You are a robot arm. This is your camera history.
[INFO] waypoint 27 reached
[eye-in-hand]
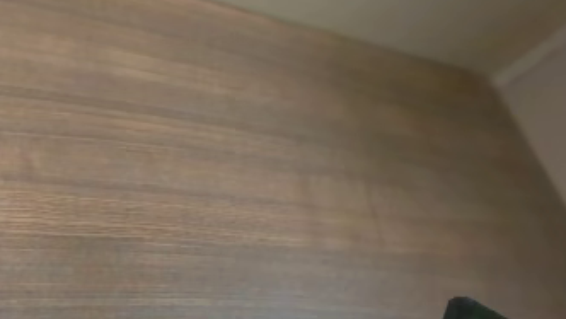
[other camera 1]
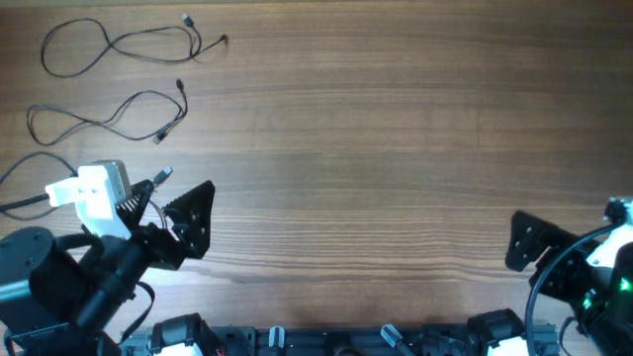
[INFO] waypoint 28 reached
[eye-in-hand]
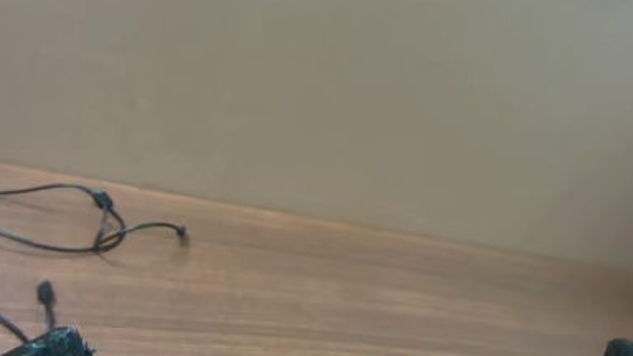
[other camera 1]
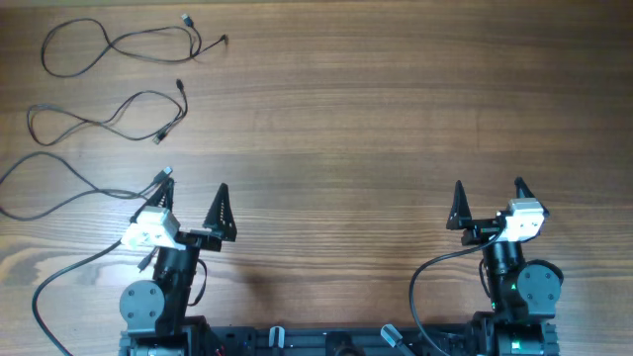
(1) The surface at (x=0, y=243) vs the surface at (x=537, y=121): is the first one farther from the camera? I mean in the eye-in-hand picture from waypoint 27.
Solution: no
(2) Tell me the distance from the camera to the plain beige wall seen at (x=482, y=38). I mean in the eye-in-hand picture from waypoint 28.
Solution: 0.612 m
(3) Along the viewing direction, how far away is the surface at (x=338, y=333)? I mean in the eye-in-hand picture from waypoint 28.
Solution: 0.476 m
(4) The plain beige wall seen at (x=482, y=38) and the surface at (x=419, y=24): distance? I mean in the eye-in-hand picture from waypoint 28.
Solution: 0.080 m
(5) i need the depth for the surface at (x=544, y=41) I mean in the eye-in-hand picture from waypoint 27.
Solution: 1.105 m
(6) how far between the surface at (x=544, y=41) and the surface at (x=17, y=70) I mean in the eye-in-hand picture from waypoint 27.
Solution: 0.950 m
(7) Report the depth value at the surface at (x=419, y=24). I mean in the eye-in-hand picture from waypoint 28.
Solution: 0.596 m
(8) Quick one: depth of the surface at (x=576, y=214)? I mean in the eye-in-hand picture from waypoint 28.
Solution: 0.735 m
